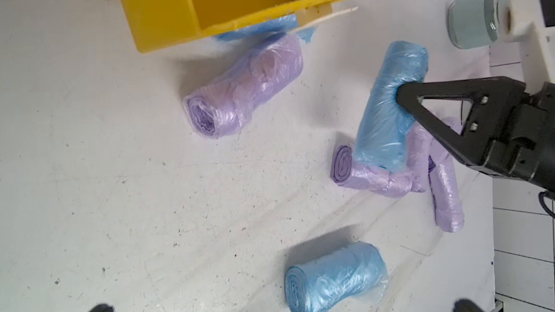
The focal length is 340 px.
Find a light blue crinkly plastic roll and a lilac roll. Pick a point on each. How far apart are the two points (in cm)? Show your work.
Light blue crinkly plastic roll: at (341, 275), depth ≈ 30.8 cm
Lilac roll: at (219, 106), depth ≈ 22.9 cm
Offset in the image plane ≈ 17.0 cm
Depth offset = 30.8 - 22.9 = 7.9 cm
Straight-line distance = √(offset in the image plane² + depth offset²) = √(17.0² + 7.9²) = 18.7 cm
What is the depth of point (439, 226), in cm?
50.0
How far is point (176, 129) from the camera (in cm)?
24.4
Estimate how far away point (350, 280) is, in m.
0.31
